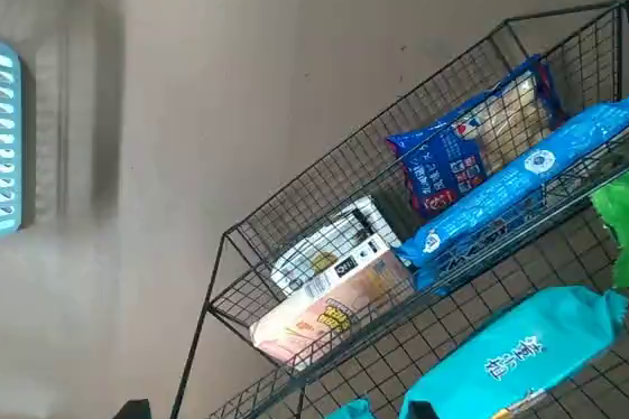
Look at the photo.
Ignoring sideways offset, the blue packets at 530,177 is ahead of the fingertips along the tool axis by 21 centimetres.
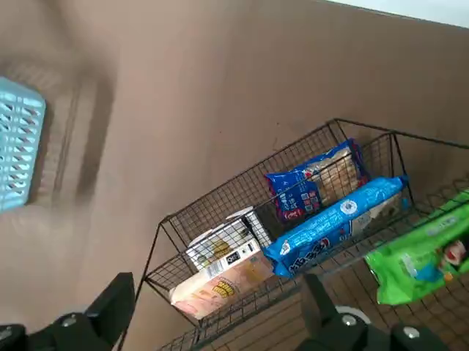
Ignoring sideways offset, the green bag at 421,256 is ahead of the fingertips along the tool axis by 6 centimetres.
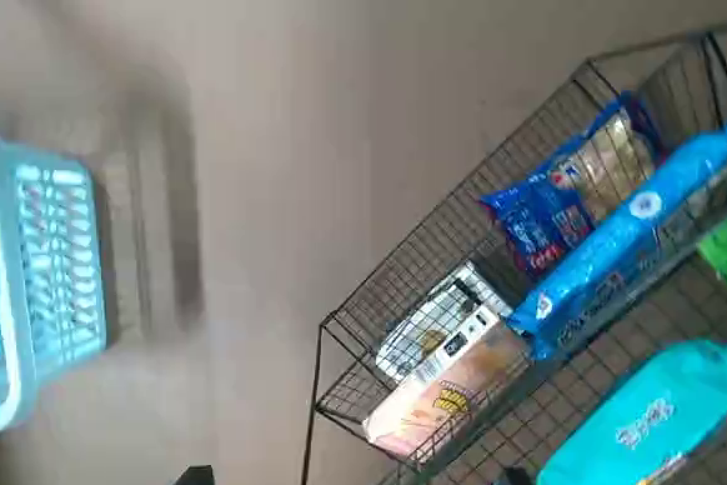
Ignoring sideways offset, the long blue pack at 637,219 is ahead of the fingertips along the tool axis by 23 centimetres.
